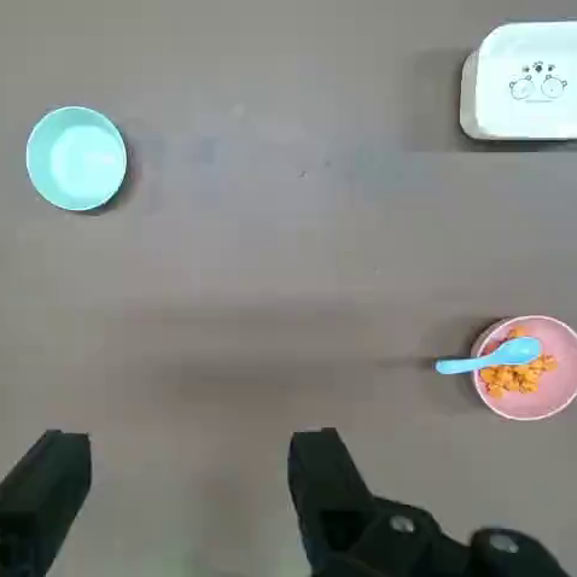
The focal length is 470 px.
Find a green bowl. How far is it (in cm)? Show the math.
Pixel: (76, 149)
Edge pixels: (76, 106), (76, 210)
Apparent size = 210 - 106 = 104 px
Actual size ~ 12.1 cm
Distance from the camera = focal length * actual size / apparent size = 470 * 12.1 / 104 = 54.7 cm
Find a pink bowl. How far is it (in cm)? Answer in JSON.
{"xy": [559, 384], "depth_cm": 59.1}
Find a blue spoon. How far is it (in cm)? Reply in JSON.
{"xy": [522, 350], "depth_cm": 58.7}
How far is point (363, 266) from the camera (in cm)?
61.0
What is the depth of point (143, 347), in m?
0.632
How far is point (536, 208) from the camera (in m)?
0.594
